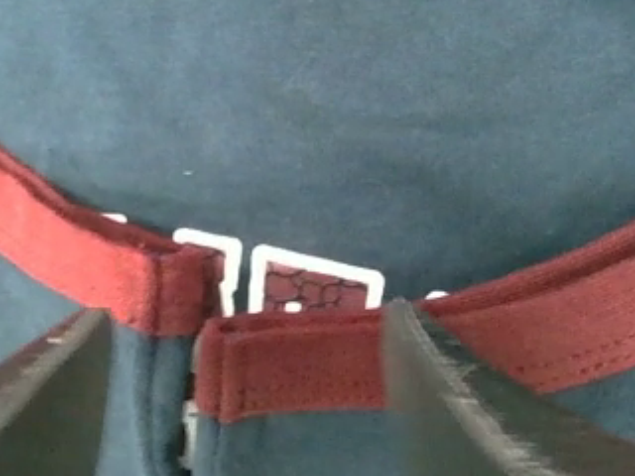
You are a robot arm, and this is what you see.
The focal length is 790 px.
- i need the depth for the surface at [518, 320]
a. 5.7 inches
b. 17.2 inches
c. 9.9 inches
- a.
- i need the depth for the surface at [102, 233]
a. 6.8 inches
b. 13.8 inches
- a.
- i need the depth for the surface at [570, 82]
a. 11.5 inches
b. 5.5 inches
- b.
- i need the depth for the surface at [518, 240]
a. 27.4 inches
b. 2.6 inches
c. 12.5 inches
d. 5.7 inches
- d.
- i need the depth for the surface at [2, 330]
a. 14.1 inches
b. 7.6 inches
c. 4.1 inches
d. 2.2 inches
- b.
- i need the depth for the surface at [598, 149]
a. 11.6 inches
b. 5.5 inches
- b.
